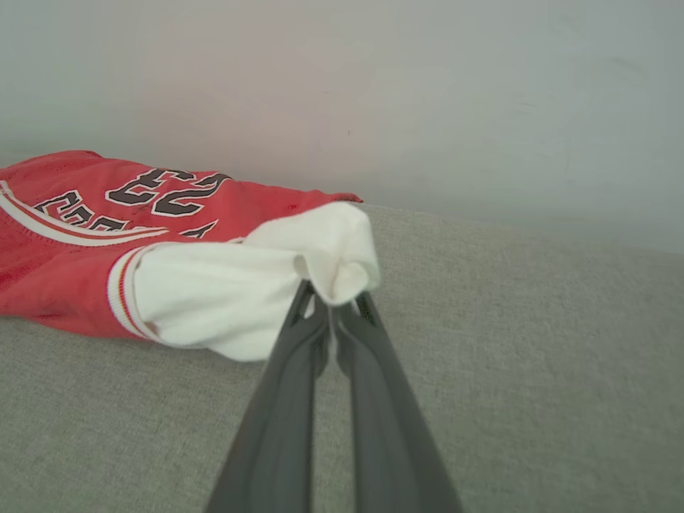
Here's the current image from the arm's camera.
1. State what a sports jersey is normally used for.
A sports jersey is normally worn by players during a game or by fans to support a team.
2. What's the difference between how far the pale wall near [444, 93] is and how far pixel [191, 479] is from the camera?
approximately 21.3 centimeters
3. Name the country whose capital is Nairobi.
Nairobi is the capital of Kenya.
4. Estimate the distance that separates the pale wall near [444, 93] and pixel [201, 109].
approximately 29.0 centimeters
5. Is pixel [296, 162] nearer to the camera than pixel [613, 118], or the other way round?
pixel [613, 118]
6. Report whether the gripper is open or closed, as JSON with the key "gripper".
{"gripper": "closed"}
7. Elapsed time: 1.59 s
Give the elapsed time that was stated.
The stated elapsed time is 1.59 s.
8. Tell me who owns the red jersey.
I can't tell who owns the red jersey from a photo.
